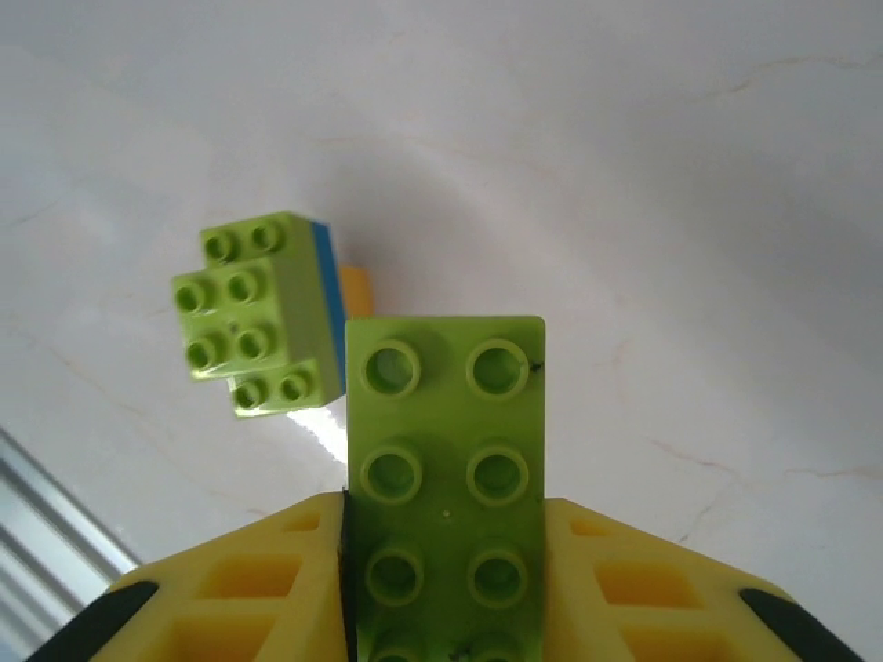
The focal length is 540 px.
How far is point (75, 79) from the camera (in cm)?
26.1
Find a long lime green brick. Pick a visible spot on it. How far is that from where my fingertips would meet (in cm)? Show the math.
Where the fingertips would meet: pixel (446, 524), depth: about 9.4 cm
Long lime green brick: pixel (446, 392), depth: about 8.1 cm
Forward = object depth - fingertip depth = 8.1 - 9.4 = -1.3 cm
Right of the fingertips: about 0.0 cm
Down from the fingertips: about -2.4 cm
Total distance = sqrt(forward^2 + right^2 + down^2) = sqrt((-1.3)^2 + 0.0^2 + (-2.4)^2) = 2.7 cm
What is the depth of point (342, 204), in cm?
24.5
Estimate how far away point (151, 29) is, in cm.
25.3
